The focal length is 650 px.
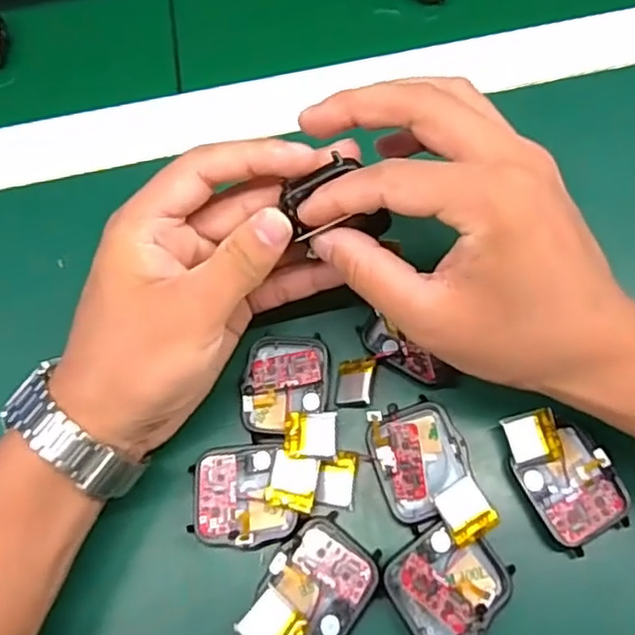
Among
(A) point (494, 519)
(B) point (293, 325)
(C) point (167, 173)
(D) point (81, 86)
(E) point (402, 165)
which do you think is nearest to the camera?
(E) point (402, 165)

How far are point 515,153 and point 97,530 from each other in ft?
0.736

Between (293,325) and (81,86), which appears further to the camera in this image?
(81,86)

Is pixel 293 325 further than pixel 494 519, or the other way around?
pixel 293 325

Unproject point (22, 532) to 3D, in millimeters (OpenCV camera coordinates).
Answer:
(-101, 71, 245)

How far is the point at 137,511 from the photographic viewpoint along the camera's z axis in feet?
0.960

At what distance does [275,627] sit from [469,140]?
194 millimetres

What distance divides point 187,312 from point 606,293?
0.502 ft

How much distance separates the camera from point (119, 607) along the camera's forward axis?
0.288 metres

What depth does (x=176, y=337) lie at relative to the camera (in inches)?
9.54

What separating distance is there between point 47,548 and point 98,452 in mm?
36

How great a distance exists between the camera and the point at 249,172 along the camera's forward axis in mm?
239

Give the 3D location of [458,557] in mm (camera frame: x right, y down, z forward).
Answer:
(58, 94, 281)

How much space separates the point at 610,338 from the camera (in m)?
0.221

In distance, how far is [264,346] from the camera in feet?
1.013

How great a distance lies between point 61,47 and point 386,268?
2.088ft

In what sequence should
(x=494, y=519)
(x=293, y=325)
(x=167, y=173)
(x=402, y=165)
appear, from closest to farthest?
(x=402, y=165), (x=167, y=173), (x=494, y=519), (x=293, y=325)

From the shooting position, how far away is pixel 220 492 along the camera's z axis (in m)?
0.289

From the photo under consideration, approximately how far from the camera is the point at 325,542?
27.8cm

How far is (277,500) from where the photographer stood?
281 millimetres

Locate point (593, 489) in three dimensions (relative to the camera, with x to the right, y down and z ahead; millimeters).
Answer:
(114, 68, 278)

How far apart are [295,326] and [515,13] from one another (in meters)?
0.871

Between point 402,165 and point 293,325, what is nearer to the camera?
point 402,165
